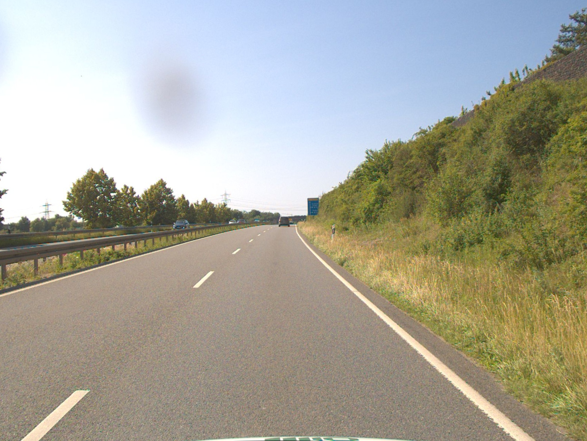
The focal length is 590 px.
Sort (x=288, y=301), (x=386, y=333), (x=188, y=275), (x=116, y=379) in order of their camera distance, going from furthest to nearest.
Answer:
(x=188, y=275) > (x=288, y=301) > (x=386, y=333) > (x=116, y=379)

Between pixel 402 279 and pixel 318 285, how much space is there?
101 inches

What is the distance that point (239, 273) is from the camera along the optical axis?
16.7m

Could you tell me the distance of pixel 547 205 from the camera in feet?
49.6

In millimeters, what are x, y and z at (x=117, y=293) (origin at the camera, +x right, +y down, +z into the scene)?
(-3571, 1414, 11969)

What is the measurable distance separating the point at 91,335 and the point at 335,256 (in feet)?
49.9

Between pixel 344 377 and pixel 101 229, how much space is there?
5528 centimetres

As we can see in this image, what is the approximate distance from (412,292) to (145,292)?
5.39 m

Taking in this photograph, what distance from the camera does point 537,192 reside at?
16.7 m

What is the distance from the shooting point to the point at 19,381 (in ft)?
18.2

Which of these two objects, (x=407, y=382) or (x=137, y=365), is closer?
(x=407, y=382)

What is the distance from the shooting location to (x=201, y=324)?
339 inches

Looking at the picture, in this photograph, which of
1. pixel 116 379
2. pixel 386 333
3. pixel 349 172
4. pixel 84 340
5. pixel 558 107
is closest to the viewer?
pixel 116 379

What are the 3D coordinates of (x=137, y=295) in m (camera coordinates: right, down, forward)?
(-3.12, 1.43, 11.75)

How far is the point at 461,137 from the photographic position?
93.8ft

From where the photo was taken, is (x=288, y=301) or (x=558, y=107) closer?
(x=288, y=301)

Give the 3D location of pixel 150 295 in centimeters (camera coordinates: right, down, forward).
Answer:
(-286, 143, 1184)

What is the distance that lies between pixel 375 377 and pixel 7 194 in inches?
1591

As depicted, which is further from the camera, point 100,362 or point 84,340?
point 84,340

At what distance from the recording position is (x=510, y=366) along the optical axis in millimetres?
5978

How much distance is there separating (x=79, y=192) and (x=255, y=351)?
6509 centimetres

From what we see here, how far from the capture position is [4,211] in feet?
133

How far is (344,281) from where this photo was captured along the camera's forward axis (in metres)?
14.7
